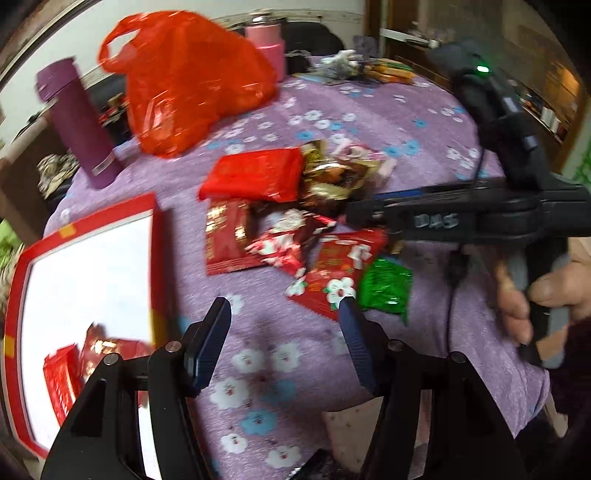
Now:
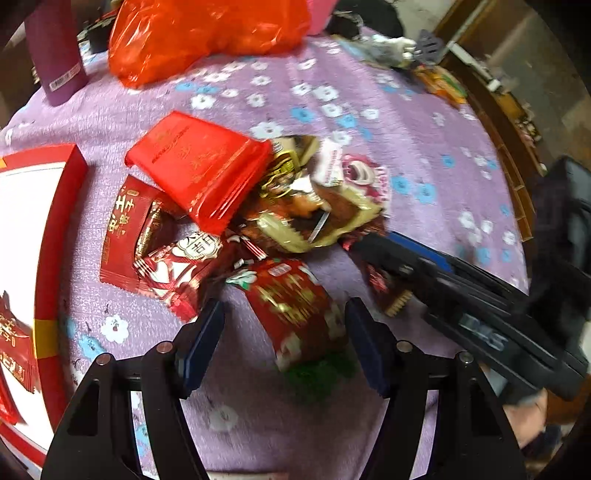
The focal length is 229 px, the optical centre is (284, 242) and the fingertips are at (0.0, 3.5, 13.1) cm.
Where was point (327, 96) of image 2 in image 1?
[315, 116]
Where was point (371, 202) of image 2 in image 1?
[373, 161]
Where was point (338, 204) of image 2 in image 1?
[355, 166]
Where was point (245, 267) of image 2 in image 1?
[324, 232]
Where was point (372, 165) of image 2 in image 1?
[365, 148]
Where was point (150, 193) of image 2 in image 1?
[235, 200]
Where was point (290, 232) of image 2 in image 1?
[335, 188]
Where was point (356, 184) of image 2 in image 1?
[361, 158]
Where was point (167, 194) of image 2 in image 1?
[247, 196]
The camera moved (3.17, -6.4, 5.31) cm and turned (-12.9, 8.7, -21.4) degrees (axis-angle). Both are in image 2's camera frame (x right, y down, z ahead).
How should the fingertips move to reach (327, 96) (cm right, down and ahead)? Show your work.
In image 1: (315, 116)
Lens distortion: too large to triangulate
Depth by eye ≈ 19.6 cm
Right of the camera ≈ 4.4 cm
Down from the camera ≈ -14.9 cm
From the fingertips = (right, down, depth) - fingertips = (4.4, -14.9, 19.6) - (0.0, 3.5, 13.1) = (4.4, -18.4, 6.5) cm
Between the fingers? no
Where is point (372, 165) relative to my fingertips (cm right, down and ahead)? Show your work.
In image 1: (365, 148)
Lens distortion: too large to triangulate
Depth by eye ≈ 16.4 cm
Right of the camera ≈ 6.9 cm
Down from the camera ≈ -6.1 cm
From the fingertips = (right, down, depth) - fingertips = (6.9, -6.1, 16.4) - (0.0, 3.5, 13.1) = (6.9, -9.6, 3.3) cm
Between the fingers? no
